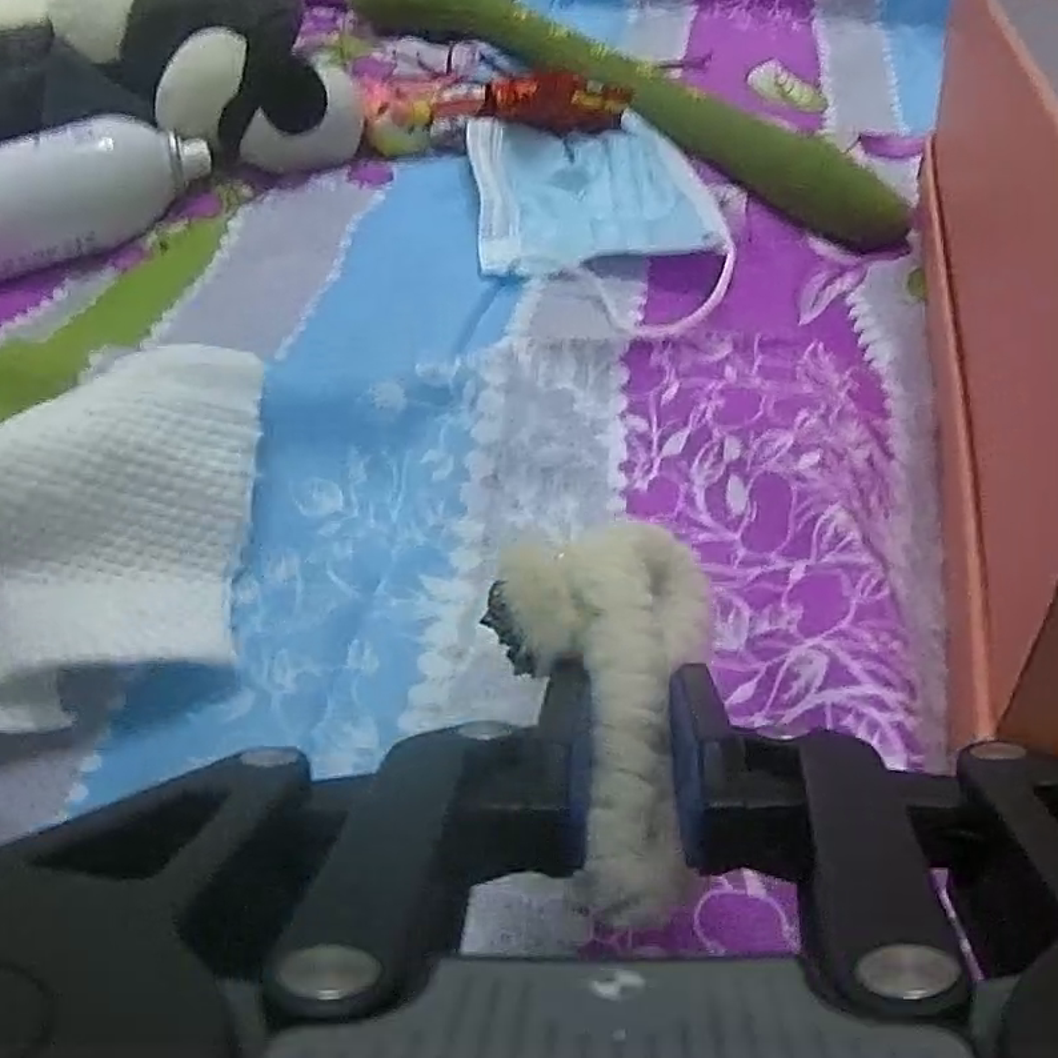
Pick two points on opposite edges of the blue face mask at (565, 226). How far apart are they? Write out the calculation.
True size ≈ 9.5 cm
Opposite edges: (478, 229), (725, 223)
Size in pixels = sqrt((725 - 478)^2 + (229 - 223)^2) = 247 px
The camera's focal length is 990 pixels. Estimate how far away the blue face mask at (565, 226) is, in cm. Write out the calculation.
Depth = focal length * true size / size in pixels = 990 * 9.5 / 247 = 38.1 cm
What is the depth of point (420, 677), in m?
0.214
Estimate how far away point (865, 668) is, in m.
0.193
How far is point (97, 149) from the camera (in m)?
0.371
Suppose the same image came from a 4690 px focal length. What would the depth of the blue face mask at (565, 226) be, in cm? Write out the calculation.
Depth = focal length * true size / size in pixels = 4690 * 9.5 / 247 = 180.4 cm
